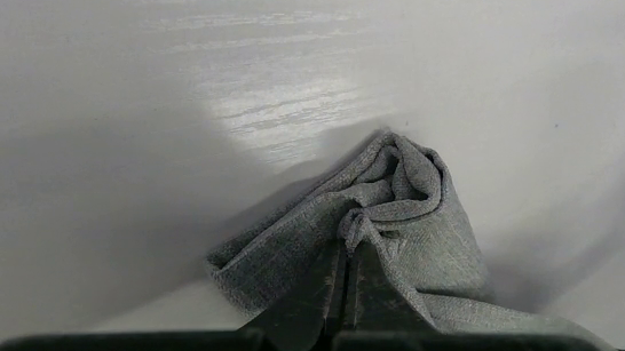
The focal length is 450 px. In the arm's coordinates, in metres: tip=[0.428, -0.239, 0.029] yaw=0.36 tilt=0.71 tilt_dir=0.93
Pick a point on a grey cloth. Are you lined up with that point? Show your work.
Grey cloth: pixel (393, 199)
Where the gripper would land if lowered straight down: (331, 230)
Offset right in the picture ≈ 0.019 m
Offset up in the picture ≈ 0.011 m
Picture right, in the arm's axes = (cos(yaw), sin(yaw)) = (cos(0.36), sin(0.36)) = (0.936, 0.352)
Picture up, in the arm's axes = (-sin(yaw), cos(yaw)) = (-0.352, 0.936)
Move = offset right × picture right + offset up × picture up = 0.019 × (0.936, 0.352) + 0.011 × (-0.352, 0.936) = (0.014, 0.017) m
Target = tip + move = (0.428, -0.239) + (0.014, 0.017) = (0.442, -0.222) m
Length of the move = √(0.014² + 0.017²) = 0.022 m
Lined up (within 0.02 m)? 0.022 ≥ 0.02, so no
